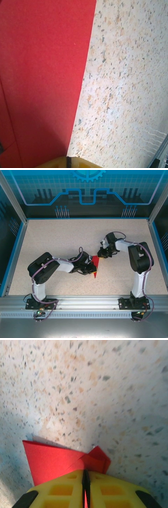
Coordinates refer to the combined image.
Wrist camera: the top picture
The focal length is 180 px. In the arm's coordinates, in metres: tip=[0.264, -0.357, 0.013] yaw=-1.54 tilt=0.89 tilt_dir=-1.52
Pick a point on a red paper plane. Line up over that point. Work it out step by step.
Red paper plane: pixel (41, 70)
Going straight down, the gripper lands at: (63, 163)
Offset right in the image ≈ -0.012 m
Offset up in the image ≈ 0.053 m
Image right, in the arm's axes = (cos(yaw), sin(yaw)) = (cos(-1.54), sin(-1.54)) = (0.031, -1.000)
Image up, in the arm's axes = (-sin(yaw), cos(yaw)) = (1.000, 0.031)
Move = offset right · image right + offset up · image up = -0.012 · (0.031, -1.000) + 0.053 · (1.000, 0.031) = (0.053, 0.014) m
New position = tip + move = (0.264, -0.357) + (0.053, 0.014) = (0.317, -0.343) m
Distance to move = √(0.053² + 0.014²) = 0.055 m
Already lined up (within 0.02 m)? 0.055 ≥ 0.02, so no
